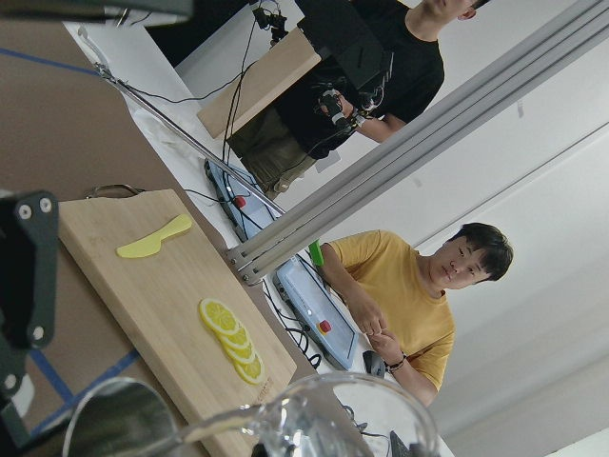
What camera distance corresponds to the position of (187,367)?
1.512 feet

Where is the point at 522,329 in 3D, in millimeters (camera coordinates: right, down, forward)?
(1256, 595, 2542)

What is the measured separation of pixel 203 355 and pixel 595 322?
2.648 metres

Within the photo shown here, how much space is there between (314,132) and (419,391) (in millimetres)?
961

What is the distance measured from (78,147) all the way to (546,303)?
259.9cm

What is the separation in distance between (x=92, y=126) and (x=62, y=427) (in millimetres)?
582

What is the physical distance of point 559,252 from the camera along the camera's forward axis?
243.2 cm

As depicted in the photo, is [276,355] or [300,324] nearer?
[276,355]

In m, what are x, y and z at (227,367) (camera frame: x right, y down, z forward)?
(-0.091, 0.165, 0.516)

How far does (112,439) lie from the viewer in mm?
151

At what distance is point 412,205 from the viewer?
99.42 inches

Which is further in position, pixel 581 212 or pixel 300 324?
pixel 581 212

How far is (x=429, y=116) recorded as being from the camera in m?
0.613

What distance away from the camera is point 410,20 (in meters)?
1.639

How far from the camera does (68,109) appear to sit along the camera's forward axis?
1.944 feet

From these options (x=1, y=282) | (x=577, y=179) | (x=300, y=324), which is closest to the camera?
(x=1, y=282)

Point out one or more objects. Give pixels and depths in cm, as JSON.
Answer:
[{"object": "operator", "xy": [419, 286], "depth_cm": 155.2}]

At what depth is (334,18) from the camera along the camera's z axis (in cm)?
120.5
